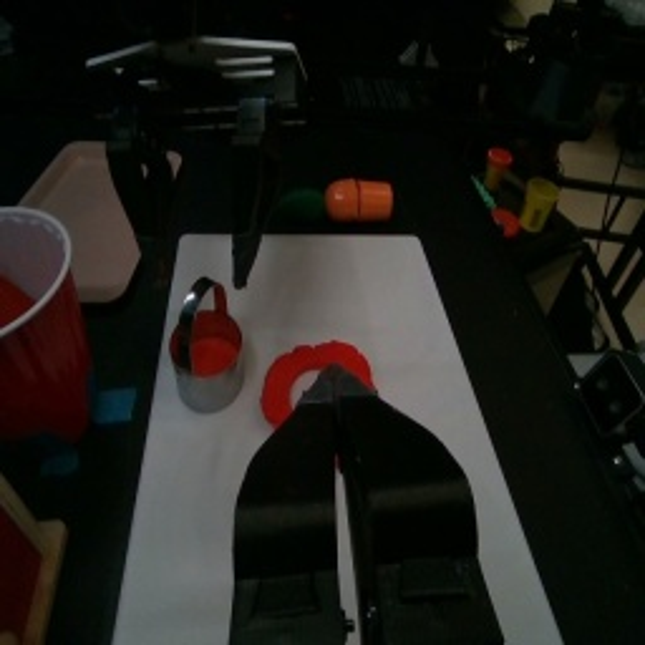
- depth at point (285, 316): 35.7 centimetres.
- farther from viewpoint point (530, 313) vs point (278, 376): Point (530, 313).
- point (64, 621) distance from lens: 21.7 centimetres.
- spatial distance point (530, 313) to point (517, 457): 13.4 centimetres.
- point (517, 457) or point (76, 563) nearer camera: Point (76, 563).
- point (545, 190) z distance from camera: 78.1 centimetres.
